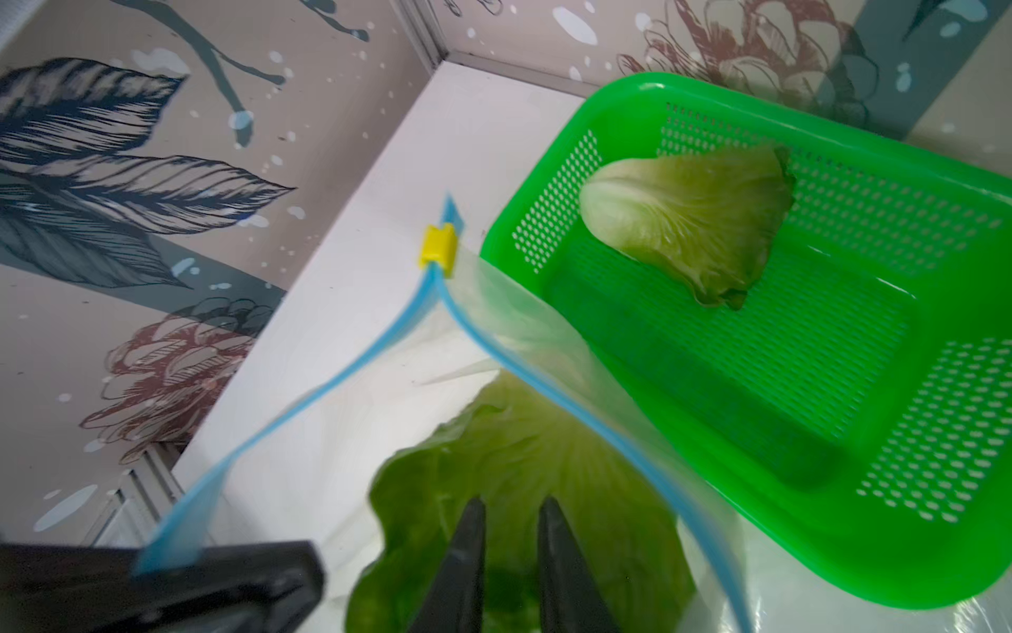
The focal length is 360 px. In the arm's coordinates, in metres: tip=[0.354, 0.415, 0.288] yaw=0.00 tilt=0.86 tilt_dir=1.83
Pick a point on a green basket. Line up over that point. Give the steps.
Green basket: pixel (820, 383)
Going straight down, the gripper lands at: (588, 472)
Gap right in the image ≈ 0.203 m
Gap up in the image ≈ 0.071 m
Image right, in the arm's axes = (cos(yaw), sin(yaw)) = (cos(0.00), sin(0.00)) = (1.000, 0.000)
Image up, in the arm's axes = (-sin(yaw), cos(yaw)) = (0.000, 1.000)
Move = gap right * image right + gap up * image up = 0.203 * (1.000, 0.000) + 0.071 * (0.000, 1.000) = (0.203, 0.071) m
Target = tip + move = (0.354, 0.415) + (0.203, 0.071) = (0.557, 0.486) m
Distance to move = sqrt(0.203^2 + 0.071^2) = 0.215 m
Already lined up (within 0.02 m)? 0.215 >= 0.02, so no
